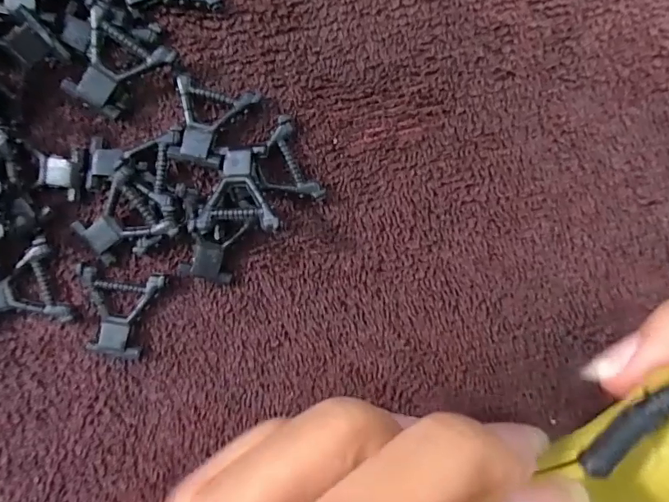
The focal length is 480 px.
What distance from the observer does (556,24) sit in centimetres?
11.4

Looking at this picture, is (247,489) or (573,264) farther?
(573,264)

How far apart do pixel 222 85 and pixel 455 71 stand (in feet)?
0.180

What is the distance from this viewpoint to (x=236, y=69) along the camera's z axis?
0.110 meters

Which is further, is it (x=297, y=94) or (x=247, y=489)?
(x=297, y=94)

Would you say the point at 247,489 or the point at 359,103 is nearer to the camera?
the point at 247,489

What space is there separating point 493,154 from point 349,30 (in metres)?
0.045

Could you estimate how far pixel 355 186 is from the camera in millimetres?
115

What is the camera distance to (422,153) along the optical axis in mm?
115

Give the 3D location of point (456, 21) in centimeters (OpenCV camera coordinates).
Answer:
(2.9, -5.4, 11.3)

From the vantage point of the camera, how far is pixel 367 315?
11.7cm

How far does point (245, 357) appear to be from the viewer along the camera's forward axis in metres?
0.116

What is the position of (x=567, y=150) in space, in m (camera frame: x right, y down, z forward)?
(0.057, -0.025, 0.117)

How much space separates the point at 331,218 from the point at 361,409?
0.046m

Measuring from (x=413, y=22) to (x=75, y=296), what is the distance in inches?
3.98

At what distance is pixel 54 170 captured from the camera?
0.348ft

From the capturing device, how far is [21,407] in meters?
0.112

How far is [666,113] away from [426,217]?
6.4cm

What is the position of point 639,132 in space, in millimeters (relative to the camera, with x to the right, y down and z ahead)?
(75, -29, 118)

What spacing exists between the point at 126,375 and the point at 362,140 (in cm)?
7.9

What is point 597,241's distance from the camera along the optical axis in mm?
120
